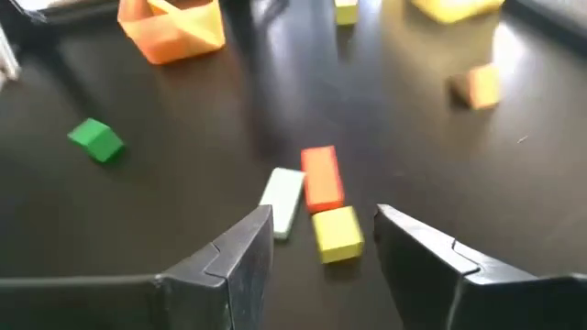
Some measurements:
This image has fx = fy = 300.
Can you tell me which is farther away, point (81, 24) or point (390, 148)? point (81, 24)
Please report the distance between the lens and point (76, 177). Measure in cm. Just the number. 31.9
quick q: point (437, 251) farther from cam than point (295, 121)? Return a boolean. False
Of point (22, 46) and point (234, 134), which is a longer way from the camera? point (22, 46)
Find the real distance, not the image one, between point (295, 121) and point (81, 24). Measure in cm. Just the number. 45.0
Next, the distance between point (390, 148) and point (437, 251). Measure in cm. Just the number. 25.2
